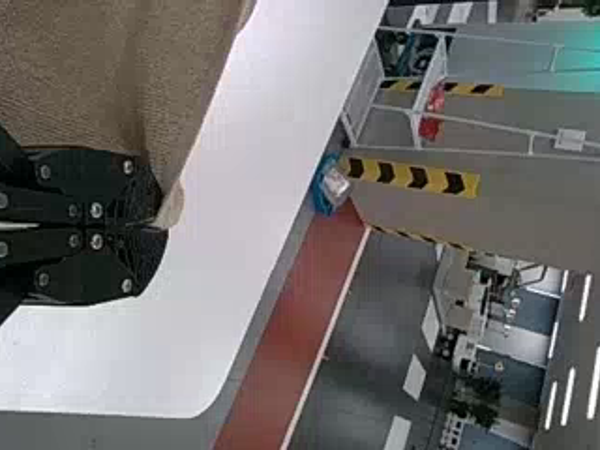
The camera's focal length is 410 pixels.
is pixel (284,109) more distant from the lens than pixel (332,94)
nope
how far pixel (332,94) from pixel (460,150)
around 1.7 meters
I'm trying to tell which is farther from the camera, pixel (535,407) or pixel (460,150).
pixel (535,407)
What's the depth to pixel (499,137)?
around 2.2 meters
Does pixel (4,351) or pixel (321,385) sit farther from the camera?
pixel (321,385)
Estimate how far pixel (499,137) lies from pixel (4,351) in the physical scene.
around 2.3 meters
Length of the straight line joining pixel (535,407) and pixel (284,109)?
around 14.0 meters
